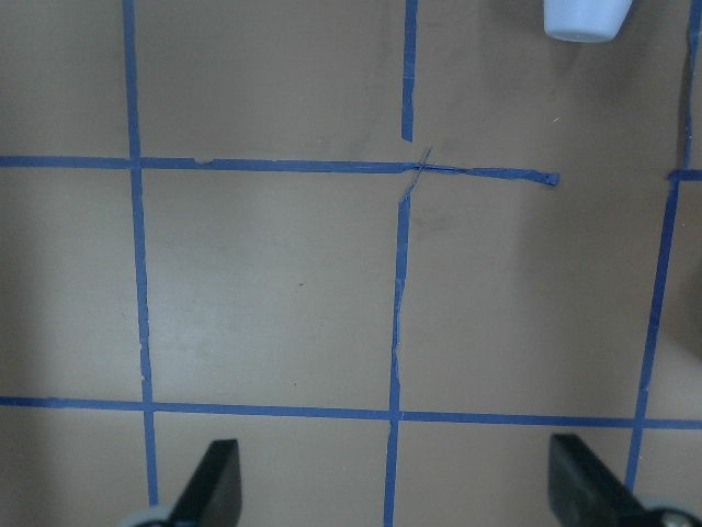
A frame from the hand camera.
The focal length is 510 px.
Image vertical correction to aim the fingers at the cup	up
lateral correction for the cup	16.2 centimetres right
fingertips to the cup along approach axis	24.4 centimetres
